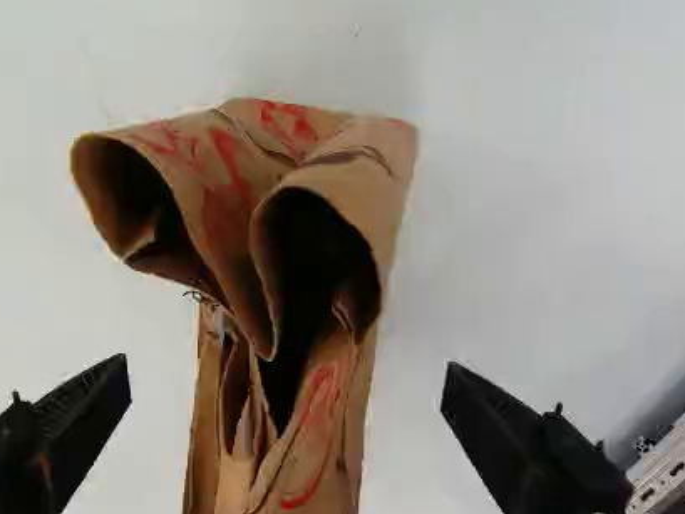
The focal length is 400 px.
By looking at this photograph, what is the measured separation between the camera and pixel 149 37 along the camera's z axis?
35.1cm

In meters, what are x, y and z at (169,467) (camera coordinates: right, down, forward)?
(-0.260, 0.317, 0.554)

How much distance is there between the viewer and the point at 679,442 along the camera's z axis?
1.764 ft

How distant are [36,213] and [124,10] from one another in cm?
22.4

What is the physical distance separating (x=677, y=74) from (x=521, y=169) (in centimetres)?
15.3

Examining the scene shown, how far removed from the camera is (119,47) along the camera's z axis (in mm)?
350

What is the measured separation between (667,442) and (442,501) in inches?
12.03

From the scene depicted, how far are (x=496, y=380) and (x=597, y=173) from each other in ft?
0.883

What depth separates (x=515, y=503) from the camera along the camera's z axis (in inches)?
5.10

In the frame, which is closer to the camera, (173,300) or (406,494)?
(173,300)

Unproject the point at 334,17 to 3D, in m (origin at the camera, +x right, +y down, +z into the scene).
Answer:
(-0.010, -0.210, 0.367)

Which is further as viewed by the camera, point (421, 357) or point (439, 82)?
point (421, 357)

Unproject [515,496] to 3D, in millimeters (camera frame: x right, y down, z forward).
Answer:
(53, 75, 130)

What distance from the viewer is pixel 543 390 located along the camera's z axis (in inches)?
22.06

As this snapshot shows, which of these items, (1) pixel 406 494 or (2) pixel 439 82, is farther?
(1) pixel 406 494

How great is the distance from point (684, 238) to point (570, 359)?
179 millimetres

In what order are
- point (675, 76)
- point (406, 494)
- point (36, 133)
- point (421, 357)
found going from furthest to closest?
point (406, 494) → point (421, 357) → point (675, 76) → point (36, 133)

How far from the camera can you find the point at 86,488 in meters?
0.551

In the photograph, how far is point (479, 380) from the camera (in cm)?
16.7

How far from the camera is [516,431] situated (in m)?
0.141

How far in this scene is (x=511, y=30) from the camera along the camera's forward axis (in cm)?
39.0

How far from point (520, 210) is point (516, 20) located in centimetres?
17.6

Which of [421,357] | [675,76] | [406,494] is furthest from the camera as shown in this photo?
[406,494]
